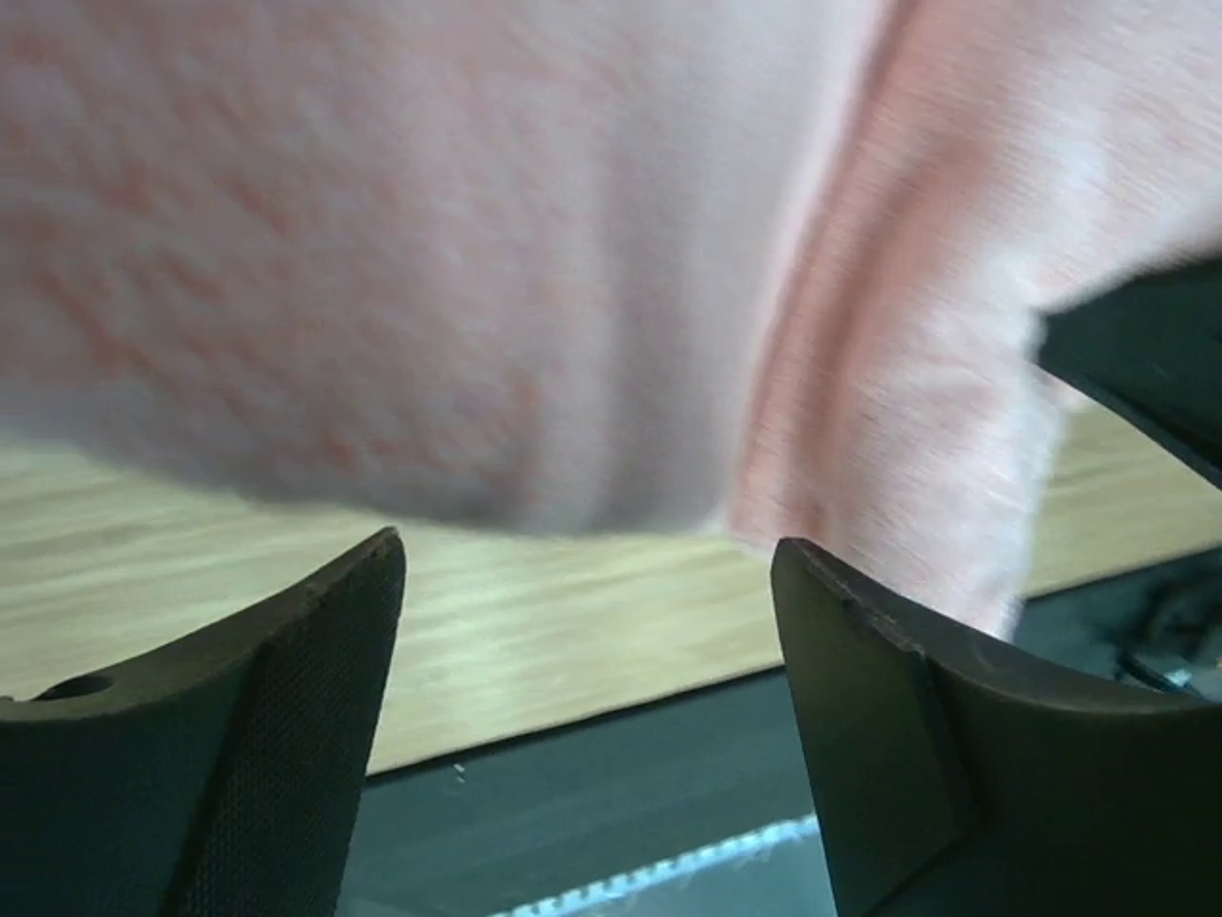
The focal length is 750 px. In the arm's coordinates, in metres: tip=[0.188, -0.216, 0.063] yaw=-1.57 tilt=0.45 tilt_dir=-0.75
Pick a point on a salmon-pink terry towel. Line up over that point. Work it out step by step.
Salmon-pink terry towel: pixel (524, 266)
Going straight down, the gripper lands at: (529, 421)
Error right in the image ≈ 0.000 m
Error up in the image ≈ 0.041 m
Image right, in the arm's axes = (cos(yaw), sin(yaw)) = (cos(-1.57), sin(-1.57)) = (0.001, -1.000)
Image up, in the arm's axes = (-sin(yaw), cos(yaw)) = (1.000, 0.001)
Move = error right · image right + error up · image up = 0.000 · (0.001, -1.000) + 0.041 · (1.000, 0.001) = (0.041, 0.000) m
Target = tip + move = (0.188, -0.216) + (0.041, 0.000) = (0.229, -0.216) m
Distance to move = √(0.041² + 0.000²) = 0.041 m
Lined up before the move (within 0.02 m)? 0.041 ≥ 0.02, so no
